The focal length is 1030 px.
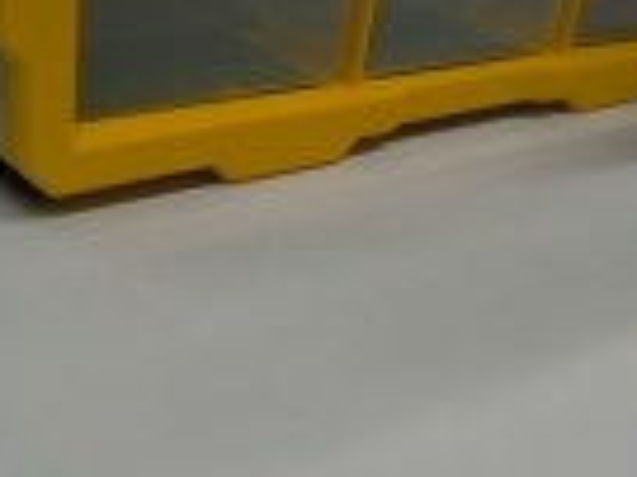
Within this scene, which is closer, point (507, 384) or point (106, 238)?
point (507, 384)

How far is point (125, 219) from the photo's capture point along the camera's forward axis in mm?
321

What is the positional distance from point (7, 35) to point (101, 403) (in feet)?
0.349

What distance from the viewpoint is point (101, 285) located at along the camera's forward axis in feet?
0.938

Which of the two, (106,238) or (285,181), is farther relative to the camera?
(285,181)

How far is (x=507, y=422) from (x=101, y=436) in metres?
0.102

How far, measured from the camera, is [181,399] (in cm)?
24.8

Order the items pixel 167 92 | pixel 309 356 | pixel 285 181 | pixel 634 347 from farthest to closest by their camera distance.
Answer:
pixel 285 181 → pixel 167 92 → pixel 634 347 → pixel 309 356

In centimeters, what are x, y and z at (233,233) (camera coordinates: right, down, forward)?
(-2.7, -0.1, 32.6)

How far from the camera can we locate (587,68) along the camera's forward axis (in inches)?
18.07

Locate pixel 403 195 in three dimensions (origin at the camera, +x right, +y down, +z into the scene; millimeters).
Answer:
(30, -14, 369)

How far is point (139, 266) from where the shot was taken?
0.298m

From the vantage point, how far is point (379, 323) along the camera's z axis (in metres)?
0.293

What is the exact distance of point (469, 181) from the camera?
0.388 metres

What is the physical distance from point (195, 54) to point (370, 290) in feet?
0.320

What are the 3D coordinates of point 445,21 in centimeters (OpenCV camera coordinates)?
(4.9, -8.3, 40.9)

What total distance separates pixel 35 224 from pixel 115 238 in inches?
0.98

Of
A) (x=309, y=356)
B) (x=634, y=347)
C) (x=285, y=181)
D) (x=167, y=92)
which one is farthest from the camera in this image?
(x=285, y=181)

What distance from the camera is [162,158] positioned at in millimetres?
330

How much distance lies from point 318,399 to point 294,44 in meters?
0.151

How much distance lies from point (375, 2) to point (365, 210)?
0.252 ft

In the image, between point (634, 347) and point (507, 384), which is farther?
point (634, 347)

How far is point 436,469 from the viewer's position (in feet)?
0.788
